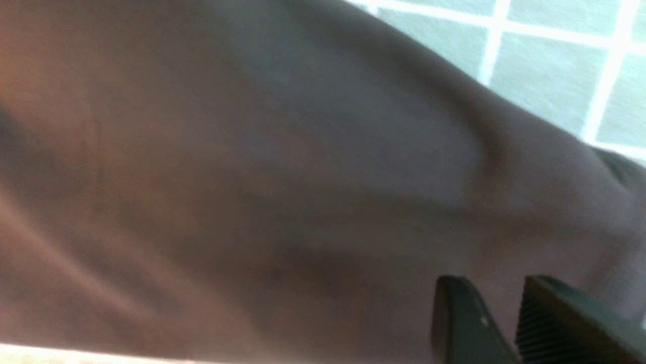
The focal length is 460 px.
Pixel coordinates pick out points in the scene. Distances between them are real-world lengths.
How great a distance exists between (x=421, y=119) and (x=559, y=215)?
70 mm

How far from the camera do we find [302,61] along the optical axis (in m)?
0.177

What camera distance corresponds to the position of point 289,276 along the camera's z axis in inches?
7.52

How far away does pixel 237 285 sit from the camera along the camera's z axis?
0.626 feet

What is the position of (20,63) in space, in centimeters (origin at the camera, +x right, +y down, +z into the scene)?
(-11.6, -4.7, 17.1)

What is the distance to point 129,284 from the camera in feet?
0.622

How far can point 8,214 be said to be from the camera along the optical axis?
0.184 m

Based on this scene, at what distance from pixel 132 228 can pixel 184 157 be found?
0.119 feet

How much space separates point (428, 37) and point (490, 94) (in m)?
0.034

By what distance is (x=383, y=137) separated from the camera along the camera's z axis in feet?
0.600

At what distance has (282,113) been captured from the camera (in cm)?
18.0

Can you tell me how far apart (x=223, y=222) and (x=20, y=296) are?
9.0 centimetres

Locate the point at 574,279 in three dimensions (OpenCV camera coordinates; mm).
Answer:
(103, 38, 197)

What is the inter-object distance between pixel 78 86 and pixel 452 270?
0.543ft

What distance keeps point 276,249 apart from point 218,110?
6.0 cm

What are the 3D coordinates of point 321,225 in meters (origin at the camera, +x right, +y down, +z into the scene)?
(-0.005, 0.015, 0.189)

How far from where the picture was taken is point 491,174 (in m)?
0.187

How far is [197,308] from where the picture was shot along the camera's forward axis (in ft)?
0.631
